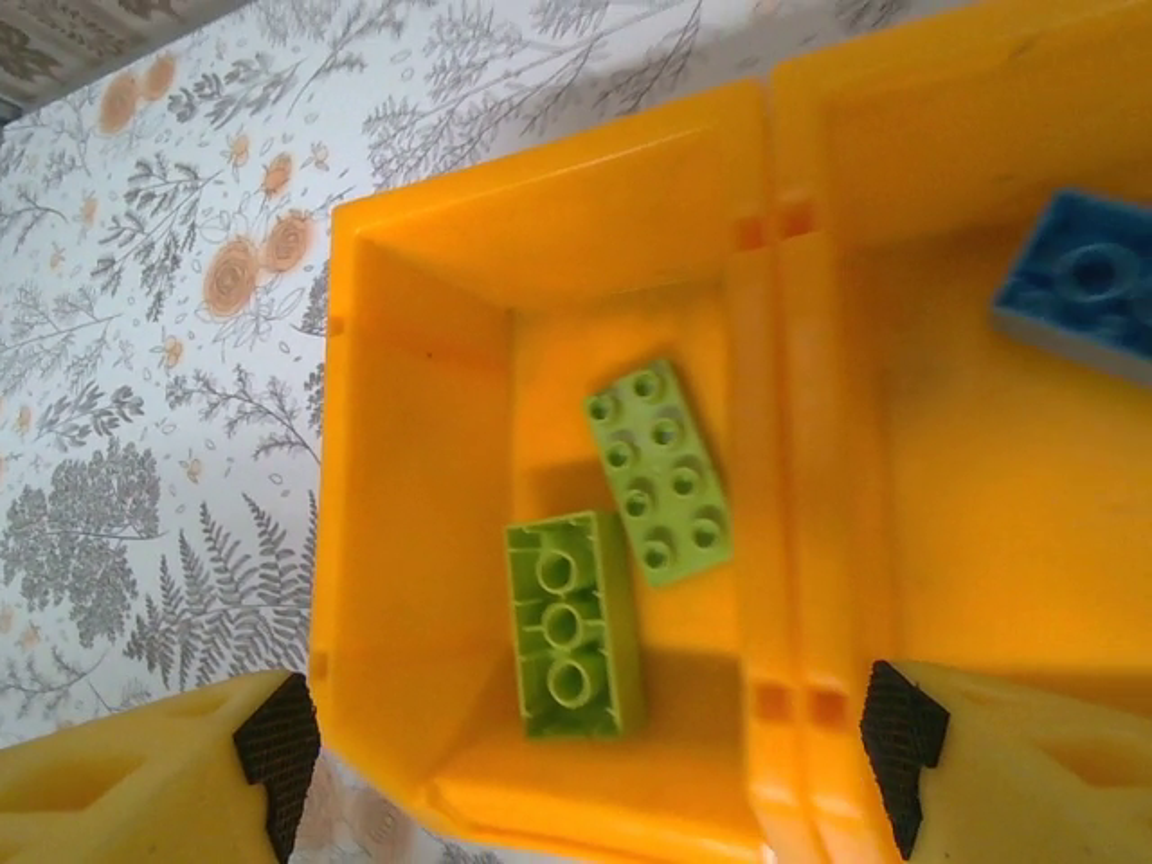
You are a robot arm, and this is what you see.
If you index the photo as a matrix with rows counted from the top, does the lime green brick at (x=654, y=454) sit in an earlier row than the blue brick at (x=1073, y=297)?
no
If the blue brick at (x=1073, y=297) were nudged slightly to the right in the image, would the gap between it and the lime green brick at (x=654, y=454) in the photo shrink?
no
If I put my fingers on the right side of the blue brick at (x=1073, y=297), from the camera's view, are they between the blue brick at (x=1073, y=297) and the lime green brick at (x=654, y=454)?
no
